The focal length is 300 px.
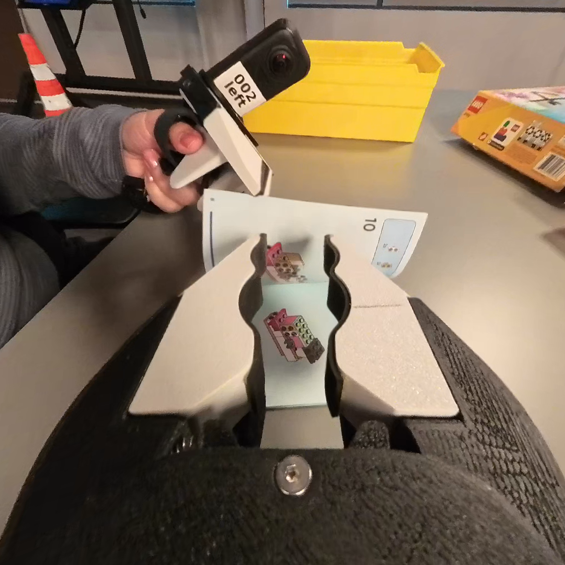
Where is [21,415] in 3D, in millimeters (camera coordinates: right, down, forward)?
(-141, 71, 179)

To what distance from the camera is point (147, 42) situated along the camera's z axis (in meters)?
2.566

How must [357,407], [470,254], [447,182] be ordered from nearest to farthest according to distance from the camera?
[357,407], [470,254], [447,182]

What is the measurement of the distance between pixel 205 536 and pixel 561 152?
442 millimetres

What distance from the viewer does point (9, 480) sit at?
0.515ft

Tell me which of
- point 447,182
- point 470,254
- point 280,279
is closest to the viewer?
point 280,279

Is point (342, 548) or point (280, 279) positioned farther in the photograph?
point (280, 279)

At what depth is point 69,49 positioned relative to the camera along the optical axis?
5.188 feet

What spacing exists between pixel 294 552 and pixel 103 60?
3748mm

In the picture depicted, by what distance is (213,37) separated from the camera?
2.283 m

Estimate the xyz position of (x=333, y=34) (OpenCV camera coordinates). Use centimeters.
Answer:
(42.4, -199.8, 229.0)

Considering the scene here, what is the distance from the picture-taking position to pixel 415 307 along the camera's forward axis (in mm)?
90

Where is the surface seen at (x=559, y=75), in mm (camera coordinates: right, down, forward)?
(2166, -1614, 2140)

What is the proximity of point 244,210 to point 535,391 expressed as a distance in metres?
0.195

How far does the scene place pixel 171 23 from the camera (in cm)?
243.1

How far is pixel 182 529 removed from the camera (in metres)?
0.048

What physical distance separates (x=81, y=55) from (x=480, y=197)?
3.728 metres

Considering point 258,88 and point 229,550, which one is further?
point 258,88

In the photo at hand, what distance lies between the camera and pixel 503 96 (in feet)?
1.219

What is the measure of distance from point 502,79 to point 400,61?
2630 mm

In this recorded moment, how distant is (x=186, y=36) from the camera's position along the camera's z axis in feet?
8.108

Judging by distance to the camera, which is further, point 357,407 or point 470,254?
point 470,254

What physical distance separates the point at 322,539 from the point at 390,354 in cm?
4.2
